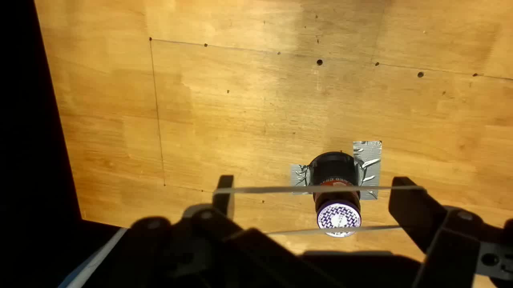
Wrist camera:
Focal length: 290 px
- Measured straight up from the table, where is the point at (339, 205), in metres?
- approximately 0.14 m
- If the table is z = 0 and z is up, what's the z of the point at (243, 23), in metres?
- approximately 0.00 m
